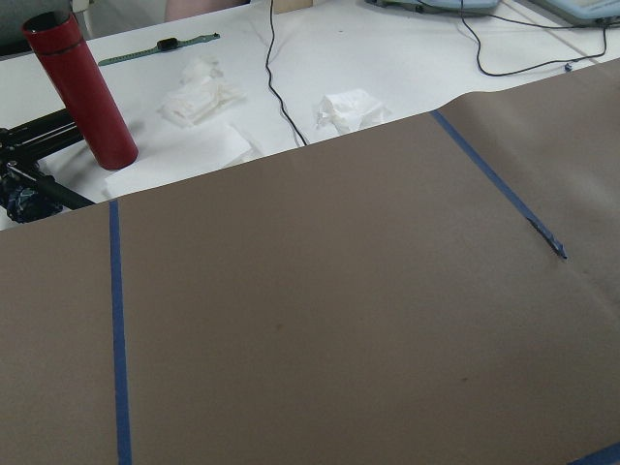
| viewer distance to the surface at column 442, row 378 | 0.349 metres |
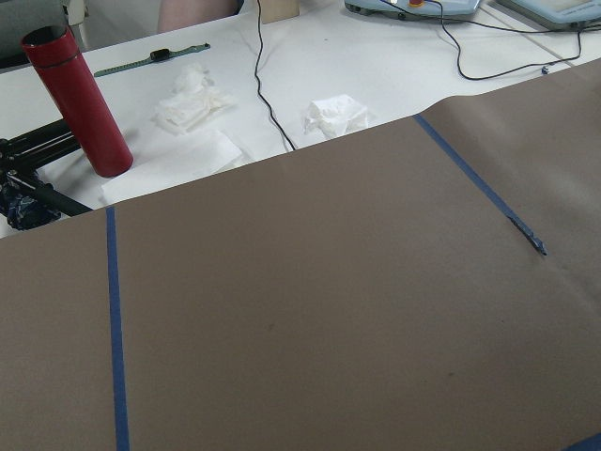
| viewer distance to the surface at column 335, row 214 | 0.472 metres |
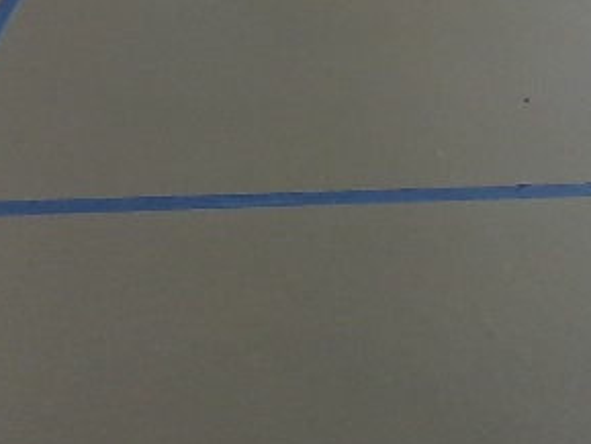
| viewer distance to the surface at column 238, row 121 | 0.431 metres |
